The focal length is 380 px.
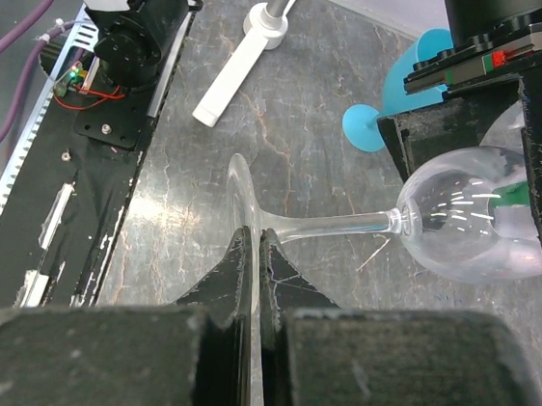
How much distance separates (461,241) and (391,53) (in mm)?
506

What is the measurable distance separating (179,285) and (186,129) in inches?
7.42

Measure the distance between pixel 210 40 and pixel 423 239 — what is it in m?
0.432

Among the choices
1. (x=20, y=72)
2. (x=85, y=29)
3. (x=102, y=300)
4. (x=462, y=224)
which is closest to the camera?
(x=462, y=224)

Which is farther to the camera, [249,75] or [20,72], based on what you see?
[249,75]

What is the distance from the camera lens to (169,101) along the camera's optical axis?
1.523 ft

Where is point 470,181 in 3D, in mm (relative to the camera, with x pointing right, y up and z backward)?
(93, 10, -176)

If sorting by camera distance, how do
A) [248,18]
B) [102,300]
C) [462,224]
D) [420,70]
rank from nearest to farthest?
[462,224] → [420,70] → [102,300] → [248,18]

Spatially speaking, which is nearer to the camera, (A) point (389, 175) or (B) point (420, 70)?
(B) point (420, 70)

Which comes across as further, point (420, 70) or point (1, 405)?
point (420, 70)

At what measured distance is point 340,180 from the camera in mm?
510

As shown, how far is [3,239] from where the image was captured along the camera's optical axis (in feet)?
1.215

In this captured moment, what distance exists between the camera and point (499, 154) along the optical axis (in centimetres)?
17.5

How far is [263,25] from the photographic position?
49.9 cm

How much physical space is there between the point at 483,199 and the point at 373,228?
51mm

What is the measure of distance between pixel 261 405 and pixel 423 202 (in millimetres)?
134

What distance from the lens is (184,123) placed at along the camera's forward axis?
1.519 feet

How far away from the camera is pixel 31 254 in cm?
37.5

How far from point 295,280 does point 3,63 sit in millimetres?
480

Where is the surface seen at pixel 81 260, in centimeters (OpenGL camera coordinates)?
(-19.9, -6.1, -38.9)

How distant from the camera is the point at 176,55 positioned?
482mm

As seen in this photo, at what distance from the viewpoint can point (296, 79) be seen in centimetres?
53.0

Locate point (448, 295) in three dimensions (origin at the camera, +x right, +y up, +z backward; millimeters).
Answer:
(241, -126, -516)
